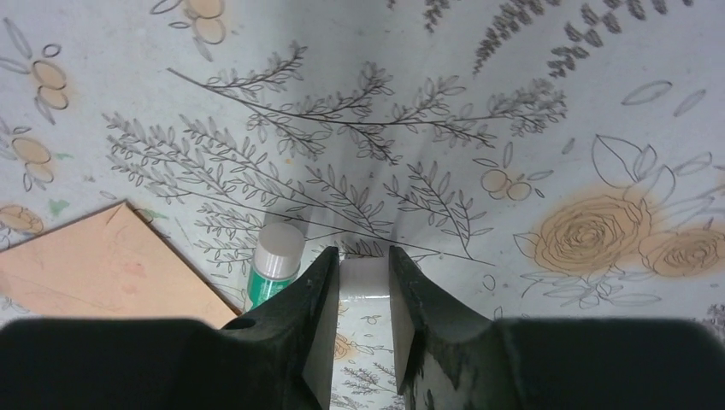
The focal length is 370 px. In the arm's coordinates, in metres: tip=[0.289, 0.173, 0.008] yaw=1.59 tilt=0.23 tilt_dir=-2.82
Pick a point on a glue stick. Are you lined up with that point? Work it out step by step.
Glue stick: at (280, 241)
Spot straight below the gripper: (365, 245)
Offset right in the picture: about -0.031 m
Offset up in the picture: about 0.011 m
Picture right, in the arm's axes = (cos(yaw), sin(yaw)) = (cos(1.59), sin(1.59)) = (-0.019, 1.000)
Picture up, in the arm's axes = (-sin(yaw), cos(yaw)) = (-1.000, -0.019)
Move = offset right * picture right + offset up * picture up = -0.031 * (-0.019, 1.000) + 0.011 * (-1.000, -0.019) = (-0.010, -0.031) m
Goal = tip + move = (0.289, 0.173) + (-0.010, -0.031) = (0.279, 0.142) m
Length of the move = sqrt((-0.010)^2 + (-0.031)^2) = 0.033 m
Lined up (within 0.02 m)? 0.033 >= 0.02, so no
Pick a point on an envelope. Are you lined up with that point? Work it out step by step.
Envelope: at (99, 269)
Spot straight below the gripper: (365, 245)
Offset right in the picture: about -0.123 m
Offset up in the picture: about -0.019 m
Picture right, in the arm's axes = (cos(yaw), sin(yaw)) = (cos(1.59), sin(1.59)) = (-0.019, 1.000)
Picture up, in the arm's axes = (-sin(yaw), cos(yaw)) = (-1.000, -0.019)
Move = offset right * picture right + offset up * picture up = -0.123 * (-0.019, 1.000) + (-0.019) * (-1.000, -0.019) = (0.021, -0.123) m
Goal = tip + move = (0.289, 0.173) + (0.021, -0.123) = (0.310, 0.050) m
Length of the move = sqrt(0.021^2 + (-0.123)^2) = 0.125 m
Lined up (within 0.02 m)? 0.125 >= 0.02, so no
